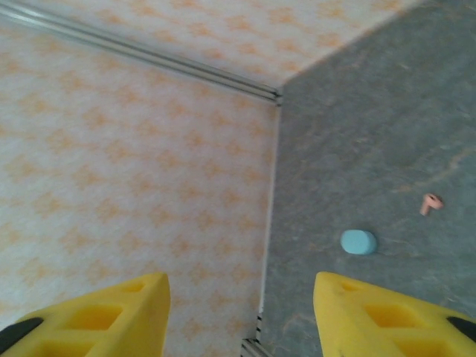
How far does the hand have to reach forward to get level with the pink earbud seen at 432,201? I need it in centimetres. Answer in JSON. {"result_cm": 28.2}
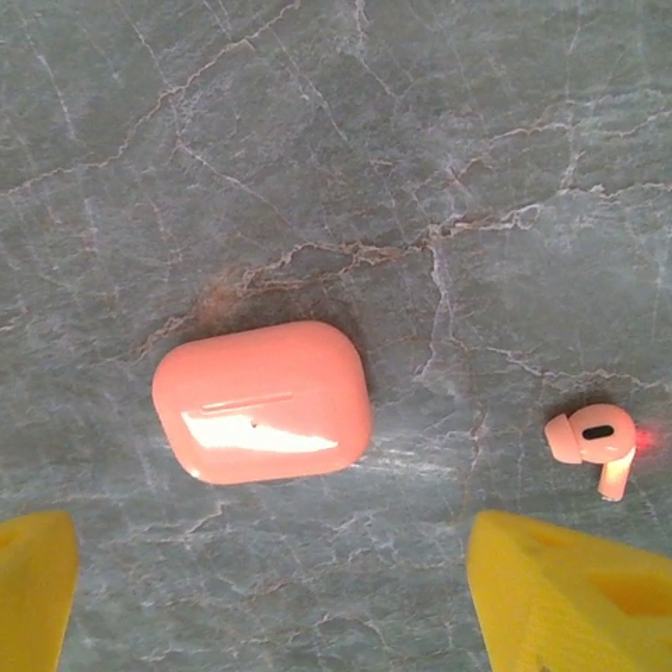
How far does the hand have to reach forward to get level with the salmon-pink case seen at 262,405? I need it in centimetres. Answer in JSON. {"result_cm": 5.5}
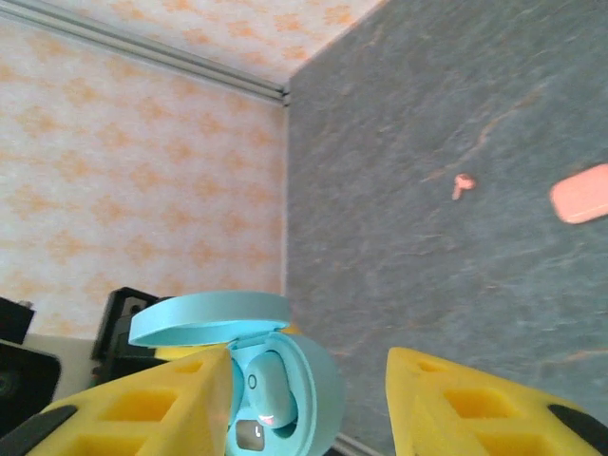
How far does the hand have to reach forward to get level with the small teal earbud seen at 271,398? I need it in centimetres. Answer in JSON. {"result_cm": 0.5}
